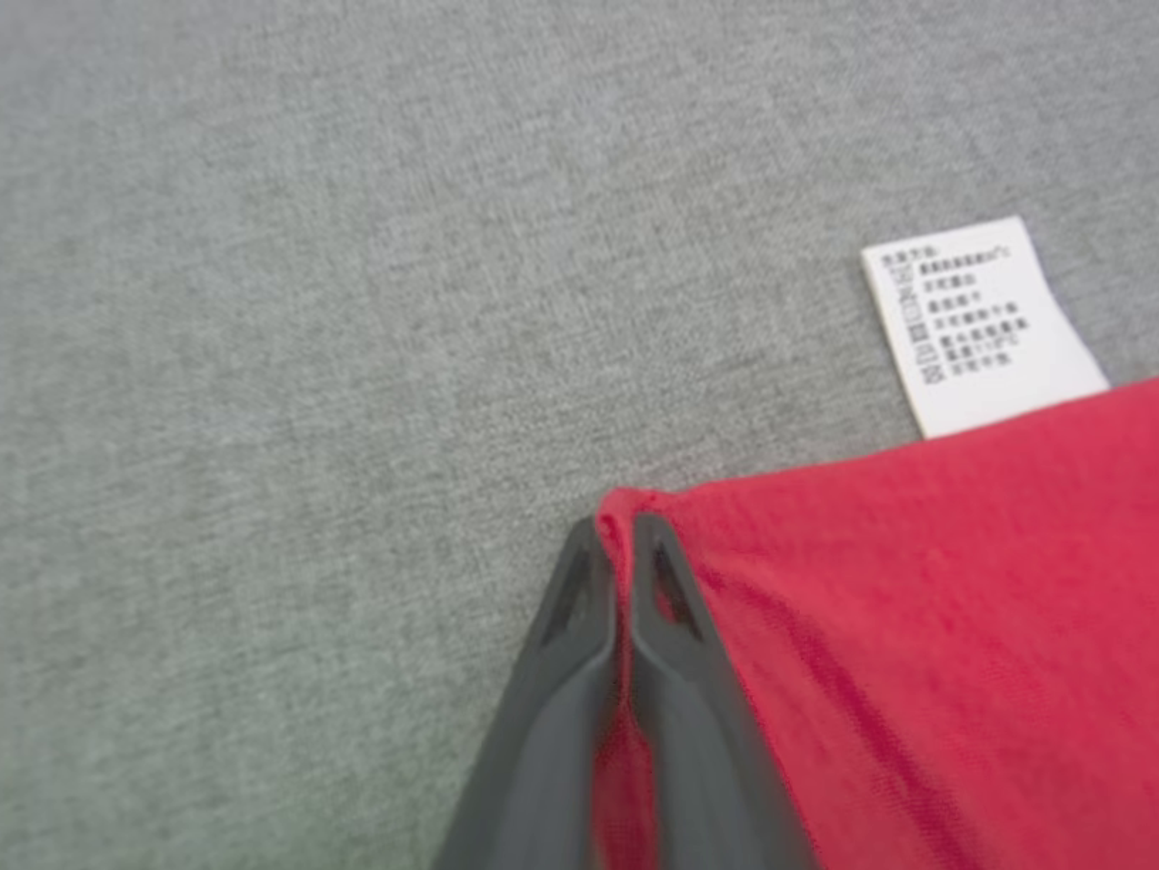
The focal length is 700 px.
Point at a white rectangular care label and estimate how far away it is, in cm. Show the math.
Location: (980, 326)
Edge pixels: (890, 346), (1055, 298)
Span in pixels = √((1055 - 890)² + (346 - 298)²) = 172 px
Physical span ≈ 2.5 cm
Distance from the camera = focal length × physical span / span in pixels = 700 × 2.5 / 172 = 10.2 cm
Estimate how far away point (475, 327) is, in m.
0.102
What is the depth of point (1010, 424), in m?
0.095
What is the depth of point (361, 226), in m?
0.108
